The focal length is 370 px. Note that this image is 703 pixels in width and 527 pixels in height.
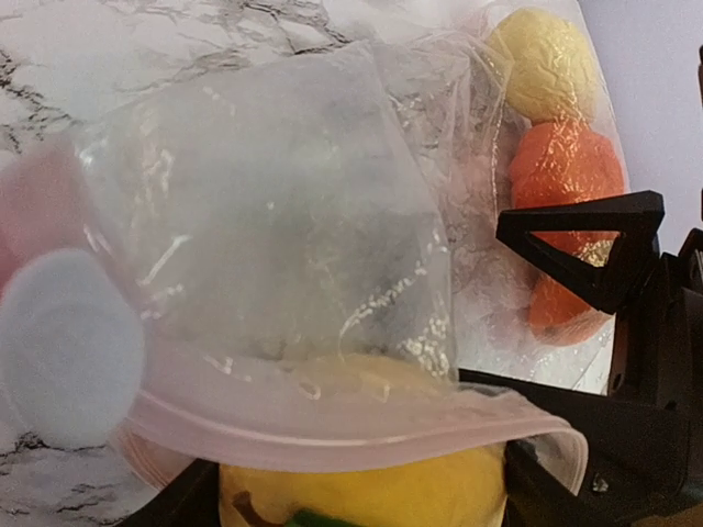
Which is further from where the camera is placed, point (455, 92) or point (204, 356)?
point (455, 92)

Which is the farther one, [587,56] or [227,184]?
[587,56]

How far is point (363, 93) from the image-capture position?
0.486 ft

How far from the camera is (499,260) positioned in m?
0.21

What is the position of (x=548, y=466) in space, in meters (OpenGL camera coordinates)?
(0.050, -0.052, -0.080)

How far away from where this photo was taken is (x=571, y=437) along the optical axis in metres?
0.07

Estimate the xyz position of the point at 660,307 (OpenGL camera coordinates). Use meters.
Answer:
(0.121, -0.015, -0.114)

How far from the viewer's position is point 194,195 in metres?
0.10

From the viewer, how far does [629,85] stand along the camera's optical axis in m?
0.51

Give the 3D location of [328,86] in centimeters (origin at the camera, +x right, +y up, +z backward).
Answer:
(-1.2, 7.5, -13.7)

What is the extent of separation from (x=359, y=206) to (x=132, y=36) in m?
0.11

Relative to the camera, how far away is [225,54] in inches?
4.34

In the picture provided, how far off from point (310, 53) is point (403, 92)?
0.172ft

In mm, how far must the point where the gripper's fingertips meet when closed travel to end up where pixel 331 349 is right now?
48

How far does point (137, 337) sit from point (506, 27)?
0.784 ft

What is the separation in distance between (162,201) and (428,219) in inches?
4.53

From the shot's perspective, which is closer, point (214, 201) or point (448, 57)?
point (214, 201)

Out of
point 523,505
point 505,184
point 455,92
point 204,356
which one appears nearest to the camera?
point 523,505

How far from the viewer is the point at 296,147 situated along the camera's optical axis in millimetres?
127

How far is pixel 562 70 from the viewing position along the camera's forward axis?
0.17 m

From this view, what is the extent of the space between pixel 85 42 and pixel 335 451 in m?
0.14

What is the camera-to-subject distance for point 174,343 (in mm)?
98

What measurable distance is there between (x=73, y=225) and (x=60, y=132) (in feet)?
0.09

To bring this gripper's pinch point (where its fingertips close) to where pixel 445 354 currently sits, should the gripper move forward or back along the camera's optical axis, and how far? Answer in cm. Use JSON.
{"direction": "forward", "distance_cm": 7.8}

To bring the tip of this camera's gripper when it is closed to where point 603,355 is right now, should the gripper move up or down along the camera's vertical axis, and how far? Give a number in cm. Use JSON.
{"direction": "down", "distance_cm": 4.3}

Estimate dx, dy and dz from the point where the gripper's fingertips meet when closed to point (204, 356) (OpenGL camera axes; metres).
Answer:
(-0.047, 0.028, -0.010)

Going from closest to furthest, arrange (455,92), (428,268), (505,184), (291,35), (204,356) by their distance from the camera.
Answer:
(204,356), (291,35), (428,268), (455,92), (505,184)
